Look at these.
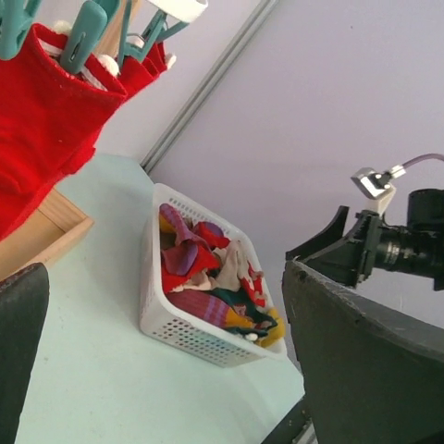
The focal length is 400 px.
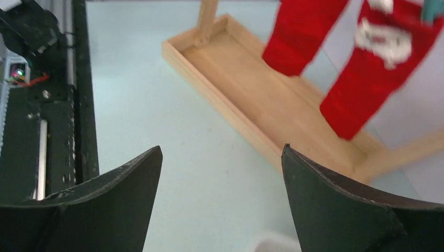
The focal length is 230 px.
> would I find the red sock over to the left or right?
Right
